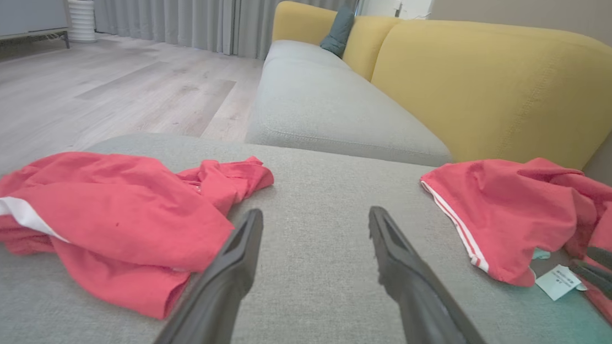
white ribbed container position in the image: 81,18
